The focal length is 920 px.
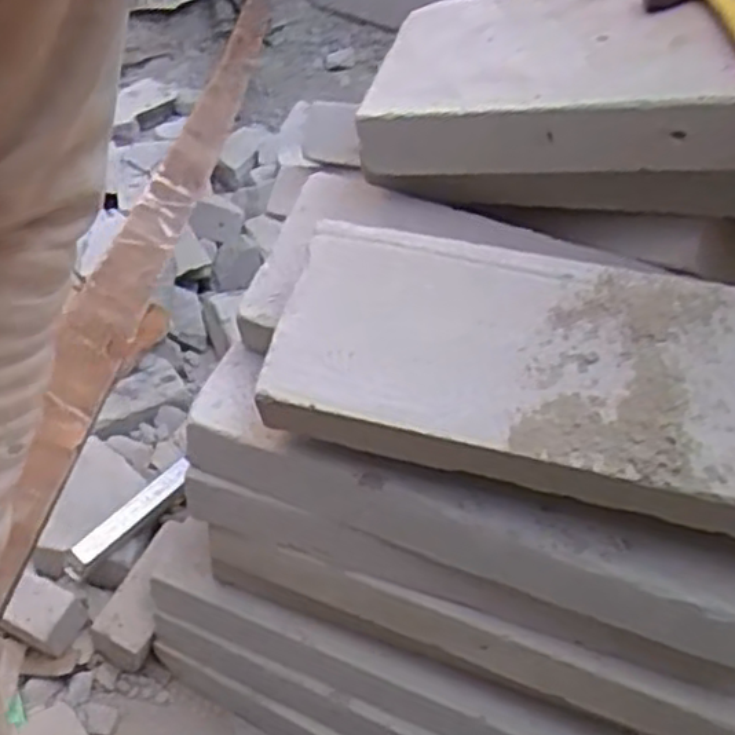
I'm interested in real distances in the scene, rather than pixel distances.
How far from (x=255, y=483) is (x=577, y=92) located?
0.47 m

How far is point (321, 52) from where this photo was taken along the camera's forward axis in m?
2.61

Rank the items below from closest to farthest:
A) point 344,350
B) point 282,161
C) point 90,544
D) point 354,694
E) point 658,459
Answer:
point 658,459
point 344,350
point 354,694
point 90,544
point 282,161

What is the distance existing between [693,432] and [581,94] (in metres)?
0.31

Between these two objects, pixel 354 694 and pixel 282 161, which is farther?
pixel 282 161

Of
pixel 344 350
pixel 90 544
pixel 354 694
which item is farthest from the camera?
pixel 90 544

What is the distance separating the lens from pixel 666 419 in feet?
2.57

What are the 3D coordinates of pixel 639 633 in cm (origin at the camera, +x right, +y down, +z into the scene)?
(25.9, 25.8, 90.7)

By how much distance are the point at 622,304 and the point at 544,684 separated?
397mm

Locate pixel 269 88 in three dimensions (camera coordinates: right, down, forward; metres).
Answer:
(-0.288, -0.794, 2.665)

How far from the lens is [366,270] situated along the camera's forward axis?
2.949 ft

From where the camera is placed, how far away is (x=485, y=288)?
0.86 meters

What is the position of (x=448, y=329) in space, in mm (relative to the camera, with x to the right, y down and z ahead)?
(71, -33, 856)

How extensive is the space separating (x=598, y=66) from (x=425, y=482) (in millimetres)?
404

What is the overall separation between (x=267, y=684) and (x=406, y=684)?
200 mm

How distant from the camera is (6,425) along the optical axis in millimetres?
399

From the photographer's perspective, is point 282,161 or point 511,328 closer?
point 511,328

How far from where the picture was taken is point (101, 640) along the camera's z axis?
125.3 cm

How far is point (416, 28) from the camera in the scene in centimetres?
95.5

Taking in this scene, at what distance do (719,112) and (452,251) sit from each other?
0.25 meters

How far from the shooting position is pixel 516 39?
34.38 inches

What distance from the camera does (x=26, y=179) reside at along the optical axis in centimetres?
33.9
